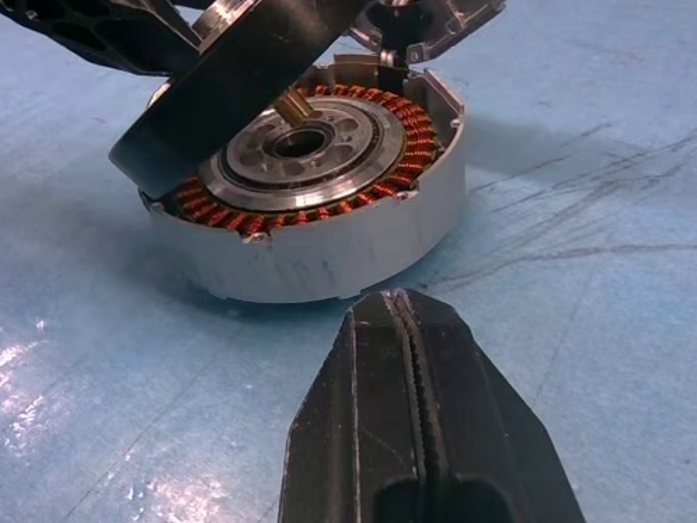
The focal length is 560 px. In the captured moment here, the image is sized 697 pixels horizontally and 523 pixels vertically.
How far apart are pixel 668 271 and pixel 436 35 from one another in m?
0.094

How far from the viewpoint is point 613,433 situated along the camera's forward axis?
12.0 centimetres

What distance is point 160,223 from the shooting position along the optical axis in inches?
5.68

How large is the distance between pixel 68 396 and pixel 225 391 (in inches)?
1.67

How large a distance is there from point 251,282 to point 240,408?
3.1cm

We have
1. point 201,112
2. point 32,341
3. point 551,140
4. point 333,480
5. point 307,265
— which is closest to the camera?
point 333,480

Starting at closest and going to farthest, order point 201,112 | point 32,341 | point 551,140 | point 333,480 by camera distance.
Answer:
point 333,480, point 201,112, point 32,341, point 551,140

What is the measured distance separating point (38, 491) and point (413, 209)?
108 millimetres

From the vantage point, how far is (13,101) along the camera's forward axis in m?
0.282

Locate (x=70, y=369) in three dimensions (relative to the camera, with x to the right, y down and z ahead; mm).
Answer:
(-75, 29, 148)

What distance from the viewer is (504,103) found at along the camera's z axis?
0.717ft

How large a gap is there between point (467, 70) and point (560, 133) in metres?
0.062

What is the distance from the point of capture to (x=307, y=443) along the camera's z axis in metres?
0.067

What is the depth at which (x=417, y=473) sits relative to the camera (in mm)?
61

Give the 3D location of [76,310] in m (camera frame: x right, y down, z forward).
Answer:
(-0.082, 0.015, 0.164)

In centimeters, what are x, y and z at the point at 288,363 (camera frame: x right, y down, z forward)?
(-1.5, 2.6, 14.2)

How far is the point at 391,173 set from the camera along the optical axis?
0.150m

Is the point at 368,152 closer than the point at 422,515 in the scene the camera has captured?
No

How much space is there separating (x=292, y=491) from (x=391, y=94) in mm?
147

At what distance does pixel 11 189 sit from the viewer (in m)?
0.218

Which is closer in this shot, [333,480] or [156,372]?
[333,480]

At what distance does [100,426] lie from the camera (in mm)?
134

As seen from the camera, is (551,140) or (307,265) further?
(551,140)
